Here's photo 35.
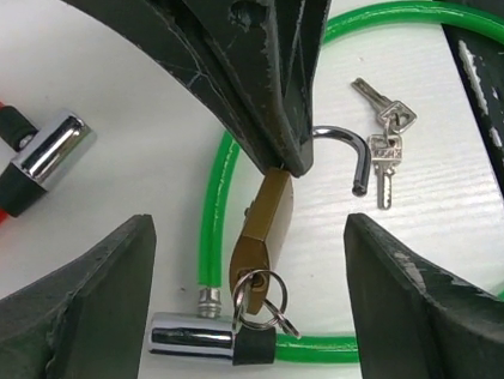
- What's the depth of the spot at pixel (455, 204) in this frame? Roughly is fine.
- Its depth is about 11 inches.
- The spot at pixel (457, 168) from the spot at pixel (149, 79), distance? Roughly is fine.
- approx 7 inches
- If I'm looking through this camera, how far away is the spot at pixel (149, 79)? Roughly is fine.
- About 12 inches from the camera.
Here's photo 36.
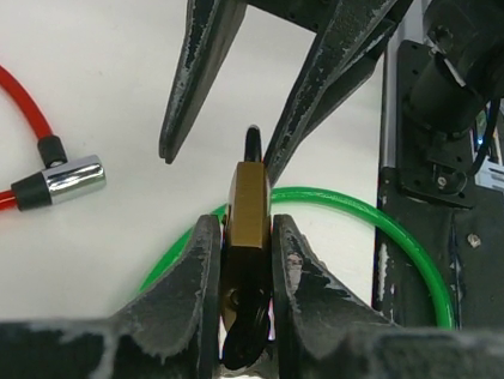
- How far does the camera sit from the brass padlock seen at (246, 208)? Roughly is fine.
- Approximately 5 inches.
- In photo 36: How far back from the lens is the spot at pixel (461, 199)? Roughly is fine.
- 17 inches.
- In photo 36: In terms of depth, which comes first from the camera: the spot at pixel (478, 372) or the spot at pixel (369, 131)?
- Looks like the spot at pixel (478, 372).
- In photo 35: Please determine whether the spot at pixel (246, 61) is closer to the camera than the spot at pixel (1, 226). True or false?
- true
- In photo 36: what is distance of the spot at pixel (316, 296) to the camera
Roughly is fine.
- 3 inches, roughly.
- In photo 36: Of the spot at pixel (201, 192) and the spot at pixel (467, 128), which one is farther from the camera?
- It's the spot at pixel (467, 128).
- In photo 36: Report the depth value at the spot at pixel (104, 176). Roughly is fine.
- 14 inches from the camera.
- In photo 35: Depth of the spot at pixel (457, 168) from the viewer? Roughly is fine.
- Roughly 11 inches.
